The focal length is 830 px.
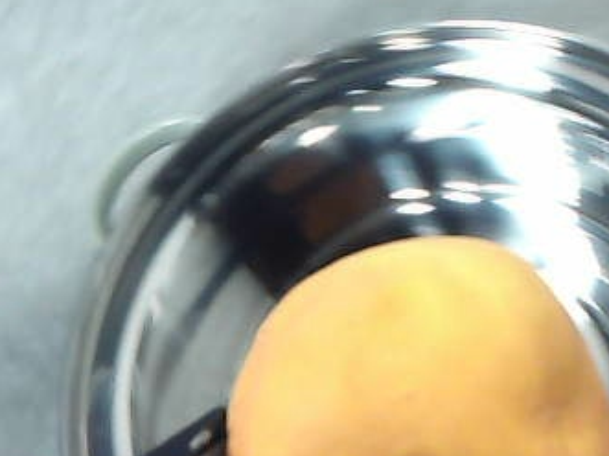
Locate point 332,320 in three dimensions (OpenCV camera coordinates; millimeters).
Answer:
(4, 12, 107)

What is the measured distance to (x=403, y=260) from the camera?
11.3cm

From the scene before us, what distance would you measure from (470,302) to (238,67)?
0.449 meters

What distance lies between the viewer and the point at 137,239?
0.322 metres

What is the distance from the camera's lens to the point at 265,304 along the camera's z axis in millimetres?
360

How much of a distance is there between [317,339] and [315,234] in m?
0.240

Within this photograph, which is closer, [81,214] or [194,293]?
[194,293]

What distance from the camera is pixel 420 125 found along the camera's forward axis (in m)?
0.308

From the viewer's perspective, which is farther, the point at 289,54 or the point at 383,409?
the point at 289,54

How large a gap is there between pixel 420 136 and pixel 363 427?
22.7 centimetres

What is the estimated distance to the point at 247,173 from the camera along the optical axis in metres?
0.329

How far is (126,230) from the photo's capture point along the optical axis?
1.061ft

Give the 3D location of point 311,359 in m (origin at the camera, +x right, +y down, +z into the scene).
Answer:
(0.001, 0.017, 0.104)

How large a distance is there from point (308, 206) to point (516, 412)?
0.246 m

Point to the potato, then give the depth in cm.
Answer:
(425,381), 9.6 cm

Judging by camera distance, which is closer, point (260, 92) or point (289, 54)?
point (260, 92)

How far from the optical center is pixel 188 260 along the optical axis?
0.333 meters

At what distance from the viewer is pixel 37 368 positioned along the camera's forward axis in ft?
1.560
